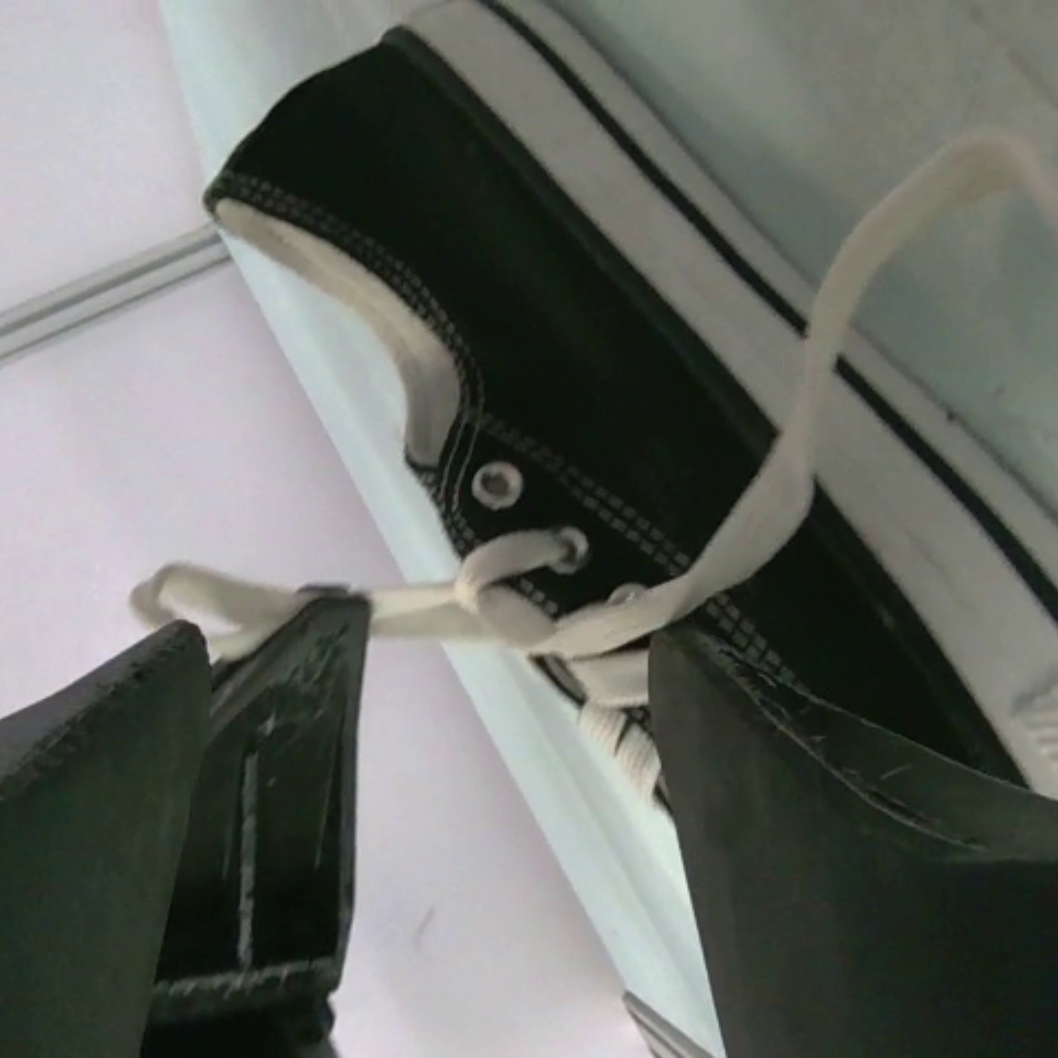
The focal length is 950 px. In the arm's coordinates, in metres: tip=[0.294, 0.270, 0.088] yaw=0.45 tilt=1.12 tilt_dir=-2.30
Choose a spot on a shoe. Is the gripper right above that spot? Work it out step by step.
Shoe: pixel (717, 479)
Spot straight below the gripper: (672, 516)
Gap right in the image ≈ -0.001 m
Gap up in the image ≈ 0.008 m
Image right, in the arm's axes = (cos(yaw), sin(yaw)) = (cos(0.45), sin(0.45)) = (0.900, 0.435)
Image up, in the arm's axes = (-sin(yaw), cos(yaw)) = (-0.435, 0.900)
Move = gap right · image right + gap up · image up = -0.001 · (0.900, 0.435) + 0.008 · (-0.435, 0.900) = (-0.004, 0.007) m
Goal = tip + move = (0.294, 0.270) + (-0.004, 0.007) = (0.290, 0.277) m
Distance to move = √((-0.004)² + 0.007²) = 0.008 m
Lined up (within 0.02 m)? 0.008 < 0.02, so yes
